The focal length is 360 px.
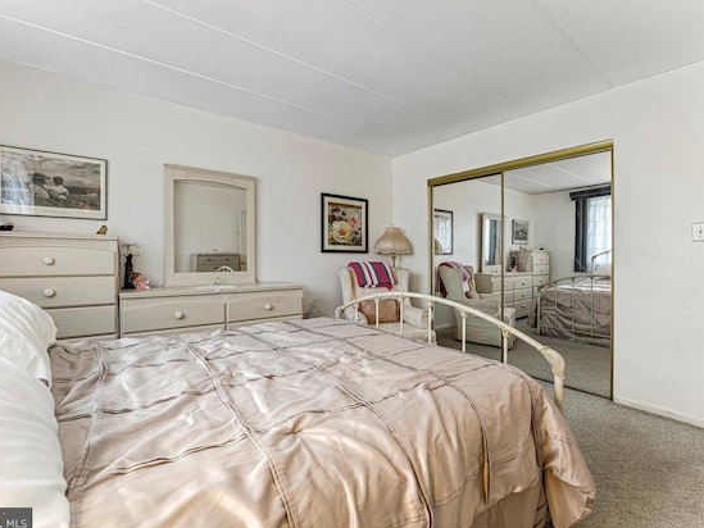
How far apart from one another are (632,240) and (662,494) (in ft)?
5.70

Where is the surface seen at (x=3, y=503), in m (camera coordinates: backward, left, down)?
(-0.52, 0.51, 0.35)

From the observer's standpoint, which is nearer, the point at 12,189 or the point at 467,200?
the point at 12,189

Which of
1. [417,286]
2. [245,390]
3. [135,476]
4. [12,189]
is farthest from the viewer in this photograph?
[417,286]

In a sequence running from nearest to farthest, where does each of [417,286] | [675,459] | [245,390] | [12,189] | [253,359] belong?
[245,390] < [253,359] < [675,459] < [12,189] < [417,286]

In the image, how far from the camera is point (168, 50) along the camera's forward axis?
2276 millimetres

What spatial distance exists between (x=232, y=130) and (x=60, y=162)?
53.7 inches

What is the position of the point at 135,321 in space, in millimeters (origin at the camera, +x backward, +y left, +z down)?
(-2546, 1544, 405)

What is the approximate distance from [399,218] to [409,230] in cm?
24

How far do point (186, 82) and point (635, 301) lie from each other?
3.75m

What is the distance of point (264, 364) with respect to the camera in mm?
1442

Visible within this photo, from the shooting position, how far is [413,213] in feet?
14.6

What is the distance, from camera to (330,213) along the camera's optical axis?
4.08m

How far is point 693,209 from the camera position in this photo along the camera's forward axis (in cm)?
239

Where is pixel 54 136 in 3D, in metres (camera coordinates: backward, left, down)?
(-2.59, 2.16, -0.93)

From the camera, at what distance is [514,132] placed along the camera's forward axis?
3.39 metres

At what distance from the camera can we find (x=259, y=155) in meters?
3.56

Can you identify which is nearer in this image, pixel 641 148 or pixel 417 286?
pixel 641 148

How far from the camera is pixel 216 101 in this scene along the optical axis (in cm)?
302

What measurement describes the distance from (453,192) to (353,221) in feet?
3.93

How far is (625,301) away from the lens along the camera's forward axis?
271 cm

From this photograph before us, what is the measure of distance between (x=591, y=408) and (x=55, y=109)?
4495 millimetres

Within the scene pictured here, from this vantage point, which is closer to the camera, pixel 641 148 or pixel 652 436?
pixel 652 436
